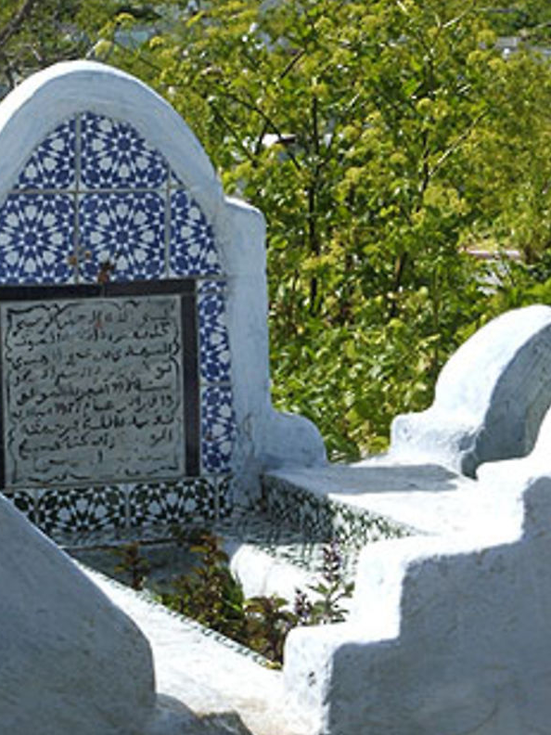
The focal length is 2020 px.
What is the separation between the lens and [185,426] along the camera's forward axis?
17.2 ft

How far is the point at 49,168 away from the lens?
5121 mm

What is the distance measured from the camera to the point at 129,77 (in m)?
5.23

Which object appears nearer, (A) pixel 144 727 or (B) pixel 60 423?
(A) pixel 144 727

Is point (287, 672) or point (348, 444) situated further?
point (348, 444)

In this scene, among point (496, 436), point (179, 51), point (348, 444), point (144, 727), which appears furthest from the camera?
point (179, 51)

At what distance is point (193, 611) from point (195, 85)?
12.4 ft

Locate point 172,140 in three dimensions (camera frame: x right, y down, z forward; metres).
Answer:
(-0.27, -0.59, 5.23)

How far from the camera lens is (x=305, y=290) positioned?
749 cm

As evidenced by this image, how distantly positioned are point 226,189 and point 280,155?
1.65ft

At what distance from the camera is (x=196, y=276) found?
5258 mm

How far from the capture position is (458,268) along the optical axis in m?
7.29

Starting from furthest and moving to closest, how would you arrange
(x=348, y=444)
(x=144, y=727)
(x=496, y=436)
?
(x=348, y=444)
(x=496, y=436)
(x=144, y=727)

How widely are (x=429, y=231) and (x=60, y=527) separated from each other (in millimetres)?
2279

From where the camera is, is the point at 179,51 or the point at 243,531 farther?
the point at 179,51

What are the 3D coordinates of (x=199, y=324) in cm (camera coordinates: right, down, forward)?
(-20, -11, 526)

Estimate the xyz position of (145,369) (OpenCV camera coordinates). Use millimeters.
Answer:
(-335, 6, 5196)

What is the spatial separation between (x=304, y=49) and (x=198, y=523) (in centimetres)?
312

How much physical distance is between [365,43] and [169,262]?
112 inches

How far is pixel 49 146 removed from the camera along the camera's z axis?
5.12 meters

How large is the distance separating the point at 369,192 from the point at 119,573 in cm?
308

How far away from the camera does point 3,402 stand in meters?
5.06

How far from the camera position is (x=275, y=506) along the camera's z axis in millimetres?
5225
